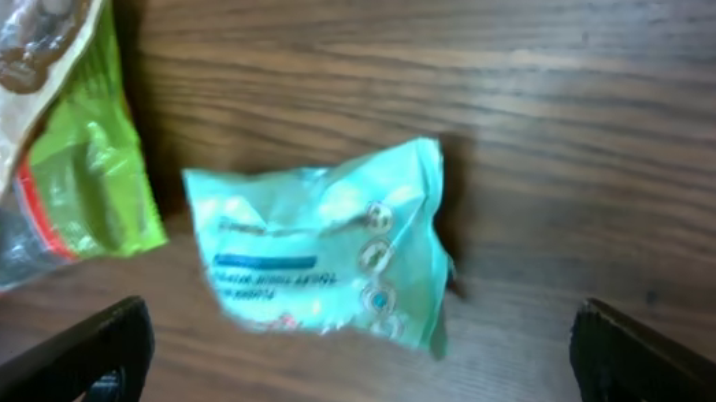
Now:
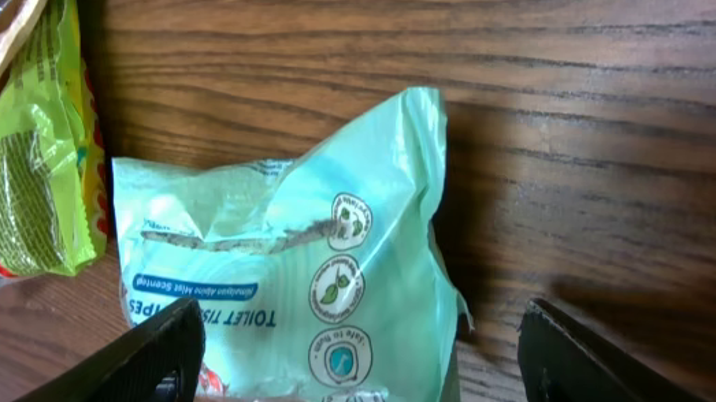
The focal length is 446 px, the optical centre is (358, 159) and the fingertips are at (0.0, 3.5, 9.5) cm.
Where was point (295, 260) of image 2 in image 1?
[342, 241]
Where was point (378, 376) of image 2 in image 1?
[401, 307]
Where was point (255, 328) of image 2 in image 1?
[321, 284]
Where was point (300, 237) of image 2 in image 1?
[344, 226]
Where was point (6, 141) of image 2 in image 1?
[68, 151]
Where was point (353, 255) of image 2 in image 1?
[387, 237]
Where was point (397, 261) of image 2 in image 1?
[412, 238]
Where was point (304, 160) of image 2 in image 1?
[342, 176]
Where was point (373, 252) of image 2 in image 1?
[398, 235]
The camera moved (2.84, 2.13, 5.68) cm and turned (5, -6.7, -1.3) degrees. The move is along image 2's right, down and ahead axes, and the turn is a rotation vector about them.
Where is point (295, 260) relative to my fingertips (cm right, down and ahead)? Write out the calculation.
In image 1: (342, 241)
Lens distortion: small
With the camera's turn undone = (342, 241) rotated by (-5, 6.7, 1.3) degrees = (392, 282)
Parallax in x = 392 - 295 = 97 px
Pixels from centre = 392 - 358 = 34 px
Depth = (focal length · move right - pixels from centre · move ahead) / parallax = (446 · 2.84 - 34 · 5.68) / 97 = (1266.64 - 193.12) / 97 = 1073.52 / 97 = 11.1 cm
Right of the camera = (x - centre x) · depth / focal length = (295 - 358) · 11.1 / 446 = -1.6 cm
Down from the camera = (y - centre y) · depth / focal length = (260 - 159) · 11.1 / 446 = 2.5 cm
From the fingertips = (right, down, depth) - fingertips = (-1.6, 2.5, 11.1) - (0.0, 3.5, 9.5) = (-1.6, -1.0, 1.6) cm
Between the fingers? no
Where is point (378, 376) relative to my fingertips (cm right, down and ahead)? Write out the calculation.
In image 1: (401, 307)
Lens distortion: small
With the camera's turn undone = (401, 307) rotated by (-5, 6.7, 1.3) degrees = (453, 356)
Parallax in x = 453 - 378 = 75 px
Pixels from centre = 453 - 358 = 95 px
Depth = (focal length · move right - pixels from centre · move ahead) / parallax = (446 · 2.84 - 95 · 5.68) / 75 = (1266.64 - 539.6) / 75 = 727.04 / 75 = 9.7 cm
Right of the camera = (x - centre x) · depth / focal length = (378 - 358) · 9.7 / 446 = 0.4 cm
Down from the camera = (y - centre y) · depth / focal length = (376 - 159) · 9.7 / 446 = 4.7 cm
From the fingertips = (right, down, depth) - fingertips = (0.4, 4.7, 9.7) - (0.0, 3.5, 9.5) = (0.4, 1.2, 0.2) cm
Between the fingers? maybe
